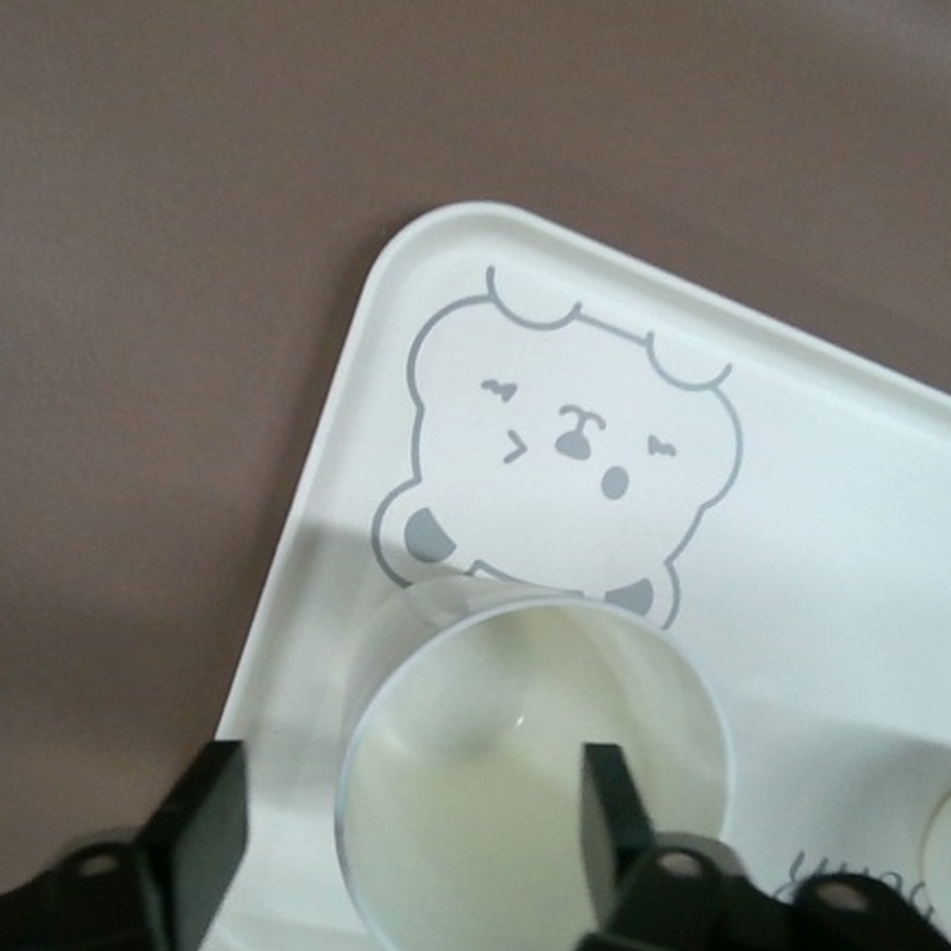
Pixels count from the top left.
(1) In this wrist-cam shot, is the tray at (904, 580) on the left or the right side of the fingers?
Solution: right
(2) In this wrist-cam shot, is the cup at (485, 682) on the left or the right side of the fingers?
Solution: right
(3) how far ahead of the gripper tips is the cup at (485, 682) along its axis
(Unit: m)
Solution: 0.066m
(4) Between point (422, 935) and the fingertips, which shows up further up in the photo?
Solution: the fingertips
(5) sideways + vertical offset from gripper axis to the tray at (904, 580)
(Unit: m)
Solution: right by 0.149m / up by 0.025m
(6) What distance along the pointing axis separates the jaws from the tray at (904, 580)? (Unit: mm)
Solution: 103mm
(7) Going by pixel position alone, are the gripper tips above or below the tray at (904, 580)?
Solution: below
